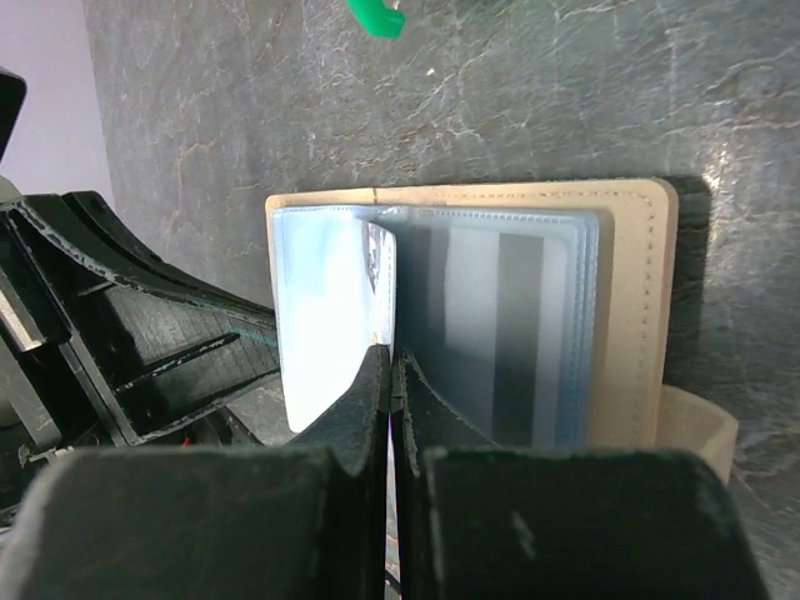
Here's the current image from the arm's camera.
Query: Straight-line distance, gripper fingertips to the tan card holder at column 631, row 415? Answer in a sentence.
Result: The straight-line distance between the gripper tips and the tan card holder at column 631, row 415 is 6.9 cm.
